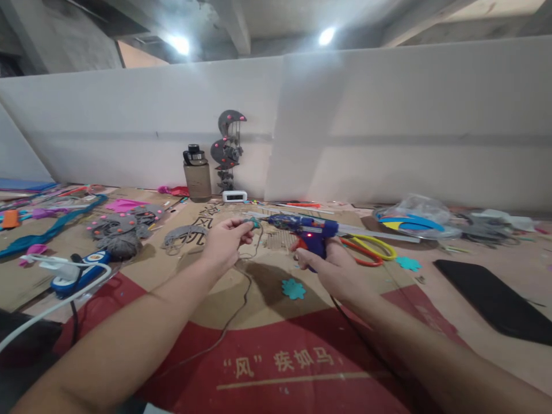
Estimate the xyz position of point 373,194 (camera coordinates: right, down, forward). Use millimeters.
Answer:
(306, -57, 710)

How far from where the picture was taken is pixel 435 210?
1.957 feet

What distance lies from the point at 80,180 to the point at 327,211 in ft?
3.359

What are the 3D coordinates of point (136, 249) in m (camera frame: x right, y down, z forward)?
(-0.293, 0.122, 0.326)

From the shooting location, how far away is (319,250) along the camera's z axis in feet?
0.973

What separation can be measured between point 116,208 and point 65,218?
0.435ft

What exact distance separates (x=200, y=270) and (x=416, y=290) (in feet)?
1.290

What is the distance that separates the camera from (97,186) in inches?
23.95

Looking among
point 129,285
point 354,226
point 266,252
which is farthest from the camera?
point 354,226

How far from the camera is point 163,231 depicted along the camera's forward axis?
1.402 feet

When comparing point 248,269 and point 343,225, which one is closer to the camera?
point 248,269

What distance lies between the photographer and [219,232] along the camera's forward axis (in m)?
0.293

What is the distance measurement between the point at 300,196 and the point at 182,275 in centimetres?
53.0

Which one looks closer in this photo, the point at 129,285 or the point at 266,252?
the point at 129,285

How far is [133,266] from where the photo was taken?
1.026 feet

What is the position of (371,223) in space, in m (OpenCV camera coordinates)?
(0.253, 0.060, 0.600)

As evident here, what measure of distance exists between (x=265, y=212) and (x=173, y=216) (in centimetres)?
29.0

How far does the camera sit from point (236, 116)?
1.474ft

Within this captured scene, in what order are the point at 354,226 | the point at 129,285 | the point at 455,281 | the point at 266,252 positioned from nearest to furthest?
the point at 129,285 < the point at 266,252 < the point at 455,281 < the point at 354,226

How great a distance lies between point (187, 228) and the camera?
443 mm

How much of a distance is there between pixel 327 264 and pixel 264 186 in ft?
1.353

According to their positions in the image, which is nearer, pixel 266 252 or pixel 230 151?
pixel 266 252

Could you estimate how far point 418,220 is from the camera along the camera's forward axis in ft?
1.887
